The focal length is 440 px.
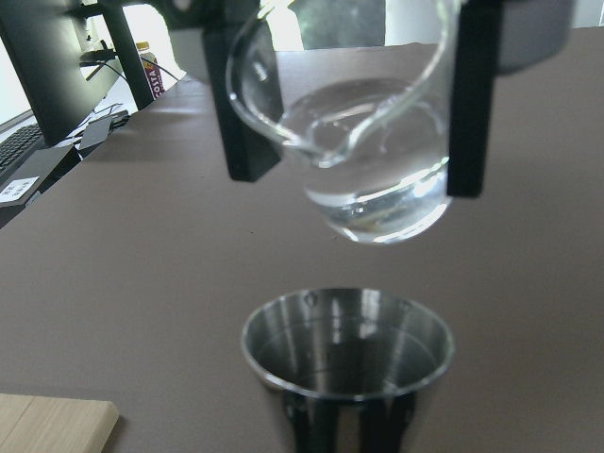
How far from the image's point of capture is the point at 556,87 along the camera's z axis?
72.2 cm

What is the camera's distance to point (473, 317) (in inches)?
13.92

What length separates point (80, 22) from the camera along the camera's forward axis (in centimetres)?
83.8

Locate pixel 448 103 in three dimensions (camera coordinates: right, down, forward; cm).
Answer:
(2.8, -2.4, 8.3)

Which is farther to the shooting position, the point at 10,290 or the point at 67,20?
the point at 67,20

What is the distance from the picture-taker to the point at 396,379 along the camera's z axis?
0.117 m

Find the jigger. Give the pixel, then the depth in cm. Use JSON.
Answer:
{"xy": [347, 353], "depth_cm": 12.3}

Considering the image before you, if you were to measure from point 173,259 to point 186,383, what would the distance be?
0.545 feet

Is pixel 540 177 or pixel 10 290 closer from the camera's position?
pixel 10 290

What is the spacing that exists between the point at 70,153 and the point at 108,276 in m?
0.526

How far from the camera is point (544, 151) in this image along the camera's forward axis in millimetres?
555

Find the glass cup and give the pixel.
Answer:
(368,141)

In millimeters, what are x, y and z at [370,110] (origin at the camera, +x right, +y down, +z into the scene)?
(19, -33, 123)

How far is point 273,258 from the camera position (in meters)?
0.449

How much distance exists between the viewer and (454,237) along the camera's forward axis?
439mm

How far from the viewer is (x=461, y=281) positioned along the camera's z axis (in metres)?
0.388

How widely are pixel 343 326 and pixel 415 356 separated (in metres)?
0.021

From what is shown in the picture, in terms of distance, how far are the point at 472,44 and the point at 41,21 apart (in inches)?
32.08

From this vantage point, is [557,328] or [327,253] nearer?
[557,328]
